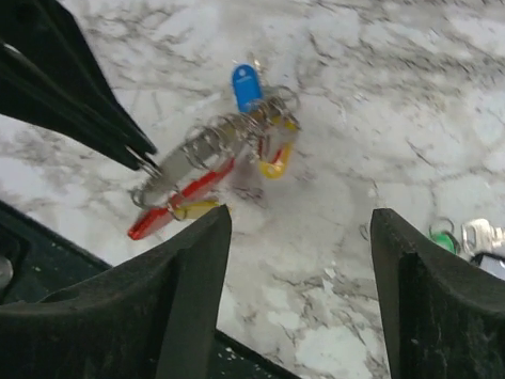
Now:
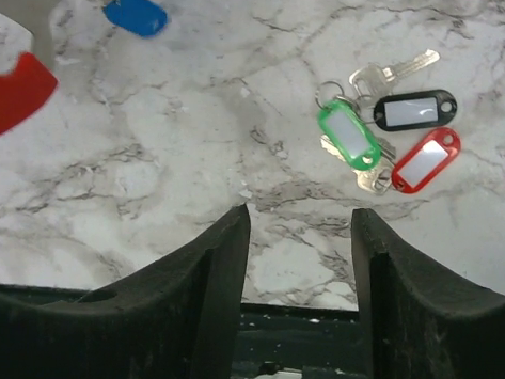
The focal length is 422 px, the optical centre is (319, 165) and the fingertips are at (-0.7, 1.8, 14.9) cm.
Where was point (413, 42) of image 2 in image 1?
out of view
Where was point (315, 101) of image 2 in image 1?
[427, 227]
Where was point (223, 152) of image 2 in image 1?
[329, 230]
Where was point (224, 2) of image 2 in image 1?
[390, 120]
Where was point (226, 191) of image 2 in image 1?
[314, 263]
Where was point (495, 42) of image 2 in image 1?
out of view
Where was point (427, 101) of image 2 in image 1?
out of view
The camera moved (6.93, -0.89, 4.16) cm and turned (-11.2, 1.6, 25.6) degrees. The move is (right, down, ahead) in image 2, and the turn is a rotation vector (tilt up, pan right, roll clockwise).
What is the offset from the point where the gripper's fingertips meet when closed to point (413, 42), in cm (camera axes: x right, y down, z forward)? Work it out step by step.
Match in image 1: out of view, so can't triangulate
Depth ≈ 24.2 cm
Right of the camera = (x − centre x) × depth ÷ focal length = (413 − 319) × 24.2 ÷ 422 = 5.4 cm
Down from the camera = (y − centre y) × depth ÷ focal length = (42 − 165) × 24.2 ÷ 422 = -7.1 cm
From the fingertips = (right, down, depth) − fingertips = (5.4, -7.1, 24.2) − (-0.7, 1.8, 14.9) = (6.1, -8.9, 9.3) cm
Between the fingers? no
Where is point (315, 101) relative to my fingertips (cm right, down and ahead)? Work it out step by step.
Match in image 1: (427, 227)
Lens distortion: small
Without the rotation = (427, 227) rotated by (11.2, -1.6, -25.6) degrees = (413, 97)
Parallax in x = 413 − 315 = 98 px
Pixels from centre = 413 − 319 = 94 px
Depth = (focal length × move right − pixels from centre × move ahead) ÷ parallax = (422 × 6.93 − 94 × 4.16) ÷ 98 = (2924.46 − 391.04) ÷ 98 = 2533.42 ÷ 98 = 25.9 cm
Right of the camera = (x − centre x) × depth ÷ focal length = (315 − 319) × 25.9 ÷ 422 = -0.2 cm
Down from the camera = (y − centre y) × depth ÷ focal length = (101 − 165) × 25.9 ÷ 422 = -3.9 cm
From the fingertips = (right, down, depth) − fingertips = (-0.2, -3.9, 25.9) − (-0.7, 1.8, 14.9) = (0.5, -5.7, 11.0) cm
Between the fingers? no
